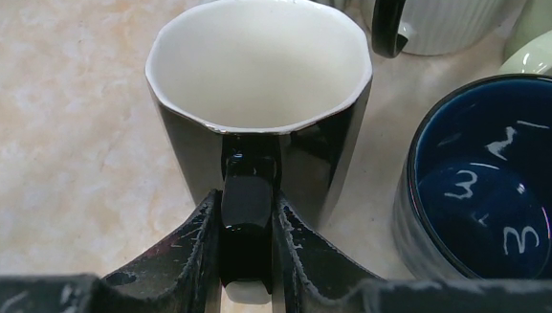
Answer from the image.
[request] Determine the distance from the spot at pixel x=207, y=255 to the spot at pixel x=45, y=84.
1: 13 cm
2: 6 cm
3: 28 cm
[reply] 3
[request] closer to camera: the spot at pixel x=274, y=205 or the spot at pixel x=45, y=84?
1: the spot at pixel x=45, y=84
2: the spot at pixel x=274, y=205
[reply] 2
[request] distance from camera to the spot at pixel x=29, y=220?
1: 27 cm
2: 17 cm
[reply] 1
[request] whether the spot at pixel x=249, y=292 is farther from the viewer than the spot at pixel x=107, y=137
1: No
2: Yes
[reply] 1
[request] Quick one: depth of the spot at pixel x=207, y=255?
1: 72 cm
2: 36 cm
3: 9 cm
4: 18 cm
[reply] 3
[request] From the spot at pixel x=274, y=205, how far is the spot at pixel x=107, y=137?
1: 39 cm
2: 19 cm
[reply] 2
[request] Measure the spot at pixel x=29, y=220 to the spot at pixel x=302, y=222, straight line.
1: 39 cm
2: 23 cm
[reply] 2
